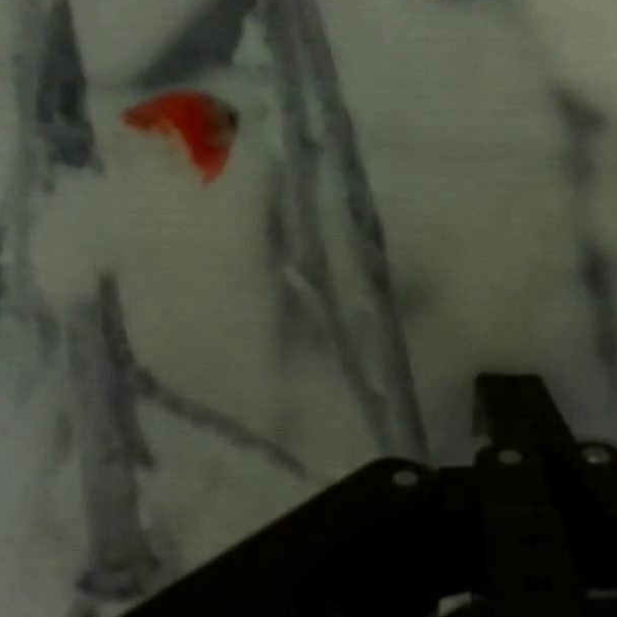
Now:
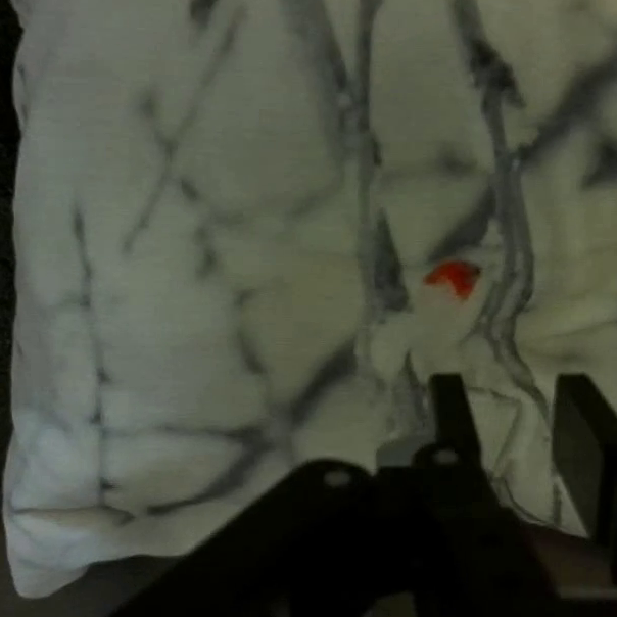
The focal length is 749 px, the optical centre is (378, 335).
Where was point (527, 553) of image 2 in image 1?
on the gripper
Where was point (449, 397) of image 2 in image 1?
on the gripper
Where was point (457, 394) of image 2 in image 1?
on the gripper
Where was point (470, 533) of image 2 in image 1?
on the gripper
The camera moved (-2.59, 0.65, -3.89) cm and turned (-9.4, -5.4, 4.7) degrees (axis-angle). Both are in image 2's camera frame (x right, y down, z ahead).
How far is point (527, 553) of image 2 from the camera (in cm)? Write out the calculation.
Match in image 1: it moves with the camera, so can't triangulate
Depth ≈ 9.5 cm
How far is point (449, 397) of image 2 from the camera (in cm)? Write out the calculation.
Match in image 1: it moves with the camera, so can't triangulate
Depth ≈ 15.6 cm
